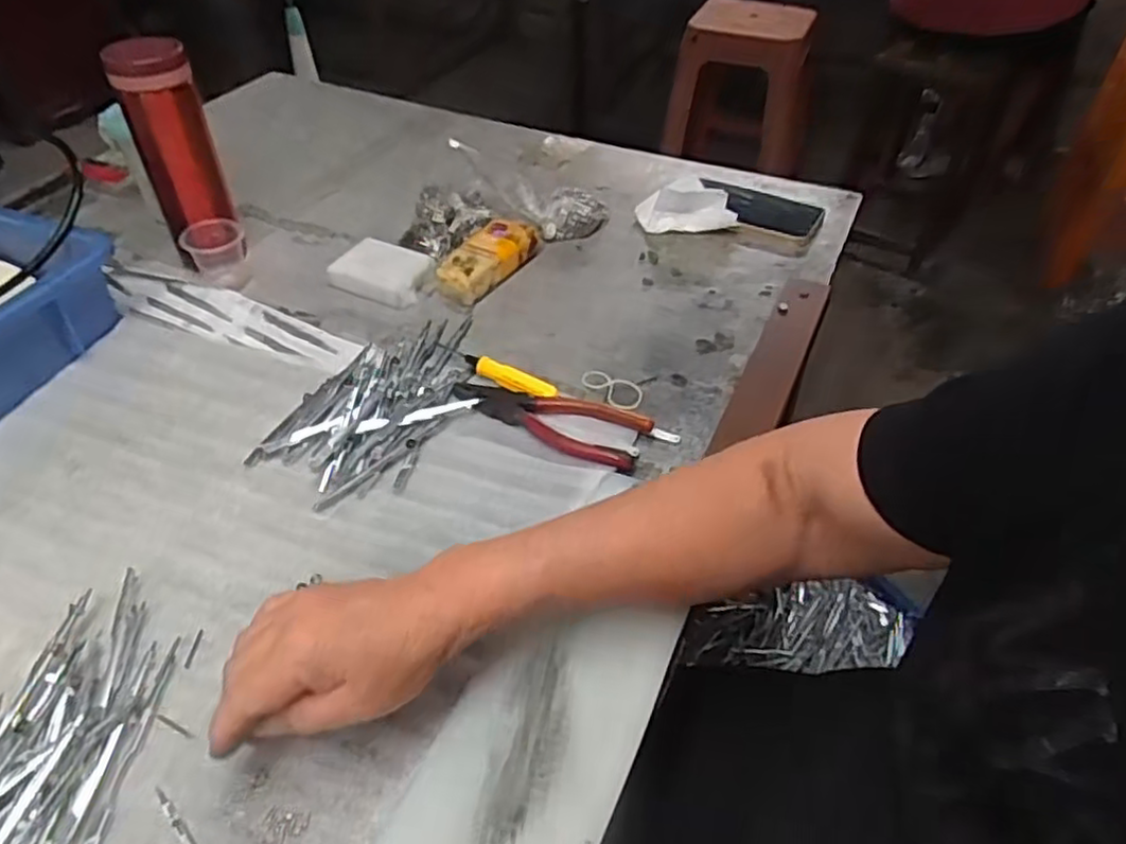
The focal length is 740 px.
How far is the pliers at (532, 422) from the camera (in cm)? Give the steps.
Edge pixels: (456, 383), (633, 470)
Physical size across the line of sight ≈ 14.4 cm
Apparent size = √((633 − 456)² + (470 − 383)²) = 197 px
Depth = focal length × physical size / apparent size = 740 × 14.4 / 197 = 54.1 cm
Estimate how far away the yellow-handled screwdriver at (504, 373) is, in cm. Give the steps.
Edge pixels: (462, 356), (558, 395)
Physical size across the line of sight ≈ 8.3 cm
Apparent size = √((558 − 462)² + (395 − 356)²) = 104 px
Depth = focal length × physical size / apparent size = 740 × 8.3 / 104 = 59.1 cm
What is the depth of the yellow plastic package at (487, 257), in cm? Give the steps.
Edge pixels: (442, 295), (529, 223)
Physical size across the line of sight ≈ 10.5 cm
Apparent size = √((529 − 442)² + (295 − 223)²) = 113 px
Depth = focal length × physical size / apparent size = 740 × 10.5 / 113 = 68.8 cm
